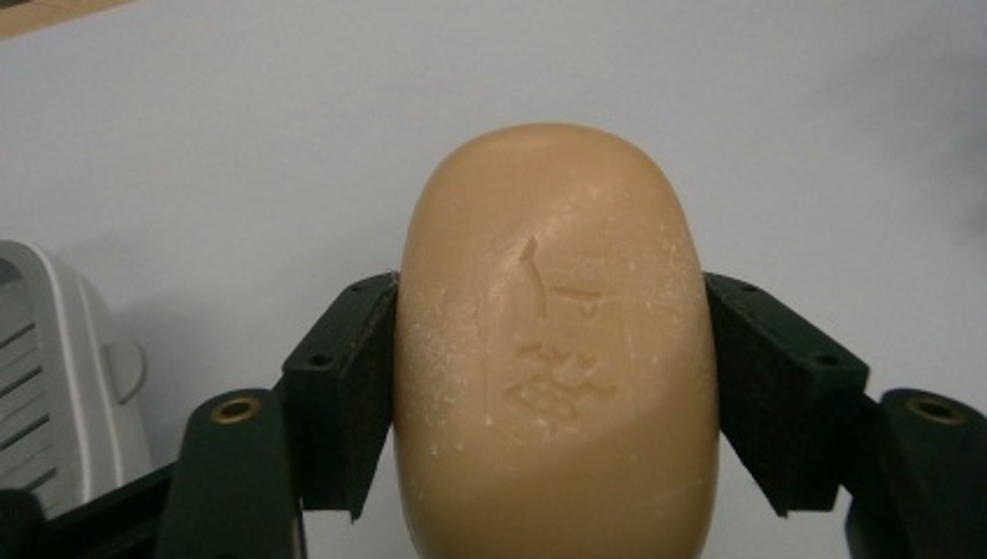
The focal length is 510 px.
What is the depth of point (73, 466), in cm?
11.7
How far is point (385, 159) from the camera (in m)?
0.24
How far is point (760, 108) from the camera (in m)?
0.25
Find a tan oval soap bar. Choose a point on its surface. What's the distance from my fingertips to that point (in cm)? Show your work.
Where the fingertips would meet: pixel (539, 308), depth ≈ 11.2 cm
Tan oval soap bar: pixel (557, 427), depth ≈ 7.0 cm
Forward = object depth - fingertip depth = 7.0 - 11.2 = -4.2 cm
Right of the fingertips ≈ -0.1 cm
Down from the fingertips ≈ 1.4 cm
Straight-line distance = √(forward² + right² + down²) = √((-4.2)² + (-0.1)² + 1.4²) = 4.4 cm
